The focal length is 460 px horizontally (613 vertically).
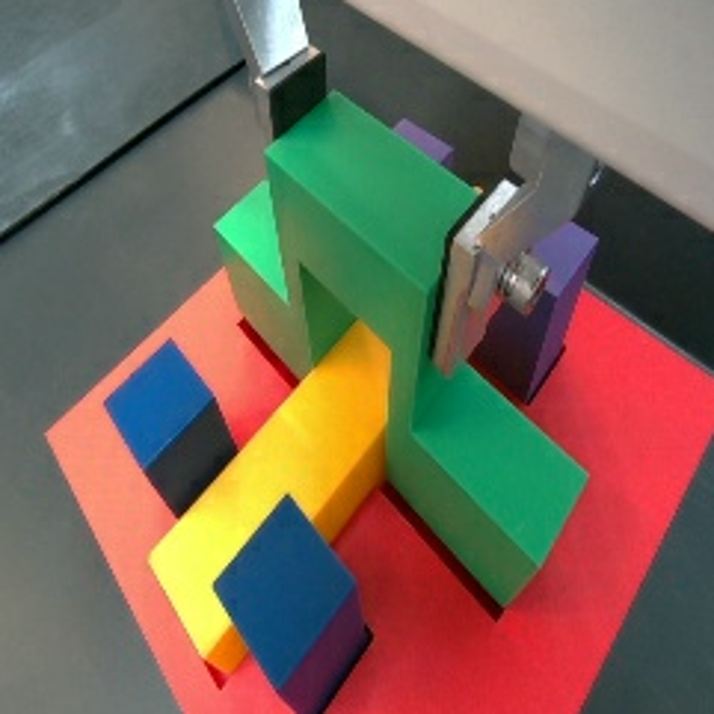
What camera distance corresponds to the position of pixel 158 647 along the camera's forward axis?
17.8 centimetres

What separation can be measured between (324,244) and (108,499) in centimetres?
14.3

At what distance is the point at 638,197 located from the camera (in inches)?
10.31

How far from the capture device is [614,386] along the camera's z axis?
0.21 metres

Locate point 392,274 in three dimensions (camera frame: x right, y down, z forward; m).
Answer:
(0.009, -0.017, 0.124)

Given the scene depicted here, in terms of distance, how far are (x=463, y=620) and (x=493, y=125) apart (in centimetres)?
25.0

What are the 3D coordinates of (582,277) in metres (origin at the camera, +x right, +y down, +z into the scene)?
(0.092, -0.025, 0.191)

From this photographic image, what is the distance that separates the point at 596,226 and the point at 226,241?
0.23 m

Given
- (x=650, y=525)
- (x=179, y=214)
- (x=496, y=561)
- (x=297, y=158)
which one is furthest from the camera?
(x=179, y=214)

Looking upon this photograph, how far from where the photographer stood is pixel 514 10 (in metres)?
0.07

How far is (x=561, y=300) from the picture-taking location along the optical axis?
180mm

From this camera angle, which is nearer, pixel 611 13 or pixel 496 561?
pixel 611 13

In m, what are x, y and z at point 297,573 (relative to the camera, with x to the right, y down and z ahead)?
(-0.017, 0.047, 0.133)

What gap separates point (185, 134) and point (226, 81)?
7.0 cm

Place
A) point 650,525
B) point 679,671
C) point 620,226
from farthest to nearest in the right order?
point 620,226 → point 679,671 → point 650,525

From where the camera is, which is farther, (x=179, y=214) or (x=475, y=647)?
(x=179, y=214)

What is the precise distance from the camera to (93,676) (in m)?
0.22

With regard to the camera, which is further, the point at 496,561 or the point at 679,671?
the point at 679,671

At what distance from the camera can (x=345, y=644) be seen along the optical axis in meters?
0.15

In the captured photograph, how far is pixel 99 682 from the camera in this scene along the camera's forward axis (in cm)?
22.3

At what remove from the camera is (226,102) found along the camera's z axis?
442 mm

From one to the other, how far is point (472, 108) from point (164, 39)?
30.0 cm

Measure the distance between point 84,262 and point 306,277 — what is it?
273 mm
